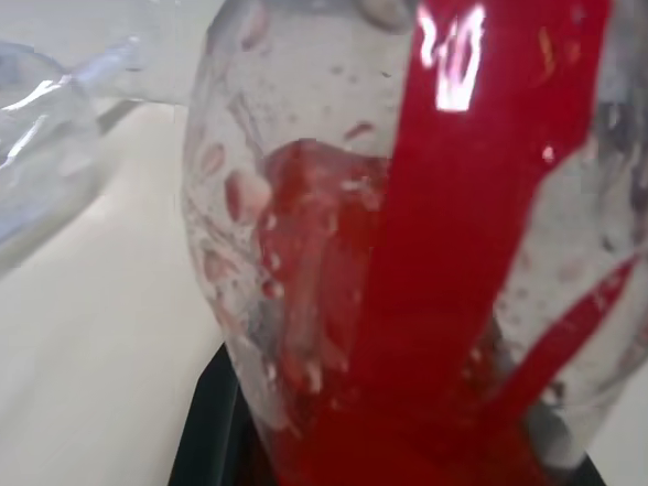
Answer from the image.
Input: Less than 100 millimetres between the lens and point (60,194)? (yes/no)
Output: No
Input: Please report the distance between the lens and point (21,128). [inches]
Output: 6.5 inches
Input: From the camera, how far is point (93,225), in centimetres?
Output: 19.6 centimetres
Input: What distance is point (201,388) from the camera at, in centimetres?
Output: 7.0 centimetres
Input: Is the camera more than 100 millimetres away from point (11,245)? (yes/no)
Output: Yes
